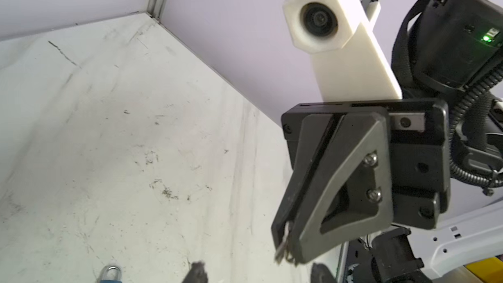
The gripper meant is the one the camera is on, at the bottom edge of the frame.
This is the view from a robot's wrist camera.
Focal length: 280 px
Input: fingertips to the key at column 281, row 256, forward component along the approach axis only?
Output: 0.027 m
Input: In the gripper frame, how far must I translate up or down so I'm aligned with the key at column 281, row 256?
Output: Down by 0.021 m
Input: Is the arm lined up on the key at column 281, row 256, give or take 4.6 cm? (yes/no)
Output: Yes
